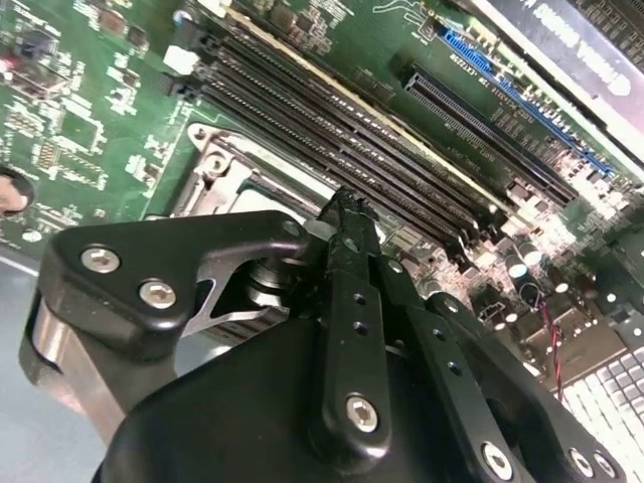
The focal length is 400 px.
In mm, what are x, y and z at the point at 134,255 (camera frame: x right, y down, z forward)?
(-35, 3, 75)

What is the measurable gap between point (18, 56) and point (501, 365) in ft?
0.640

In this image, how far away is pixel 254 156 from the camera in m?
0.173

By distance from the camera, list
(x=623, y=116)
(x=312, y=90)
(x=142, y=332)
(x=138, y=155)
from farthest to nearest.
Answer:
(x=138, y=155) → (x=312, y=90) → (x=623, y=116) → (x=142, y=332)

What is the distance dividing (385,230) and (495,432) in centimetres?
13.0

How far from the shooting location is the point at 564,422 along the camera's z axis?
0.084 meters

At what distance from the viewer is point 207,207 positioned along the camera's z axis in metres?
0.183

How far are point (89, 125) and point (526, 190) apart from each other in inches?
7.63

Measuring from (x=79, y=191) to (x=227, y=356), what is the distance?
16.2 centimetres

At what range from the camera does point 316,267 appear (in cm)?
11.3

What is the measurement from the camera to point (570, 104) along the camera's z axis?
0.286ft

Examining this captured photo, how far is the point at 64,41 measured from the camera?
152 millimetres

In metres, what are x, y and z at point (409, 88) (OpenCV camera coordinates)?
(0.033, -0.056, 0.146)

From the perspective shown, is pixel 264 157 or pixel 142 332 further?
pixel 264 157

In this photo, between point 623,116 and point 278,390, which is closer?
point 278,390

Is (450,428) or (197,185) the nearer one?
(450,428)

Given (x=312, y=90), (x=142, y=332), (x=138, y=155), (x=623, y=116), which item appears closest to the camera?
(x=142, y=332)

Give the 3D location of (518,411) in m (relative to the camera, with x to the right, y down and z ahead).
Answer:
(0.045, 0.039, 0.090)

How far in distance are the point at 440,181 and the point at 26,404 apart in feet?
1.090

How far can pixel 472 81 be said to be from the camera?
15.2 cm

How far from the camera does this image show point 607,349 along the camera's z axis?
18.7 centimetres

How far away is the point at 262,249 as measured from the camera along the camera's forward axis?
0.324 feet

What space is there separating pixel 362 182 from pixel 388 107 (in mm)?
34
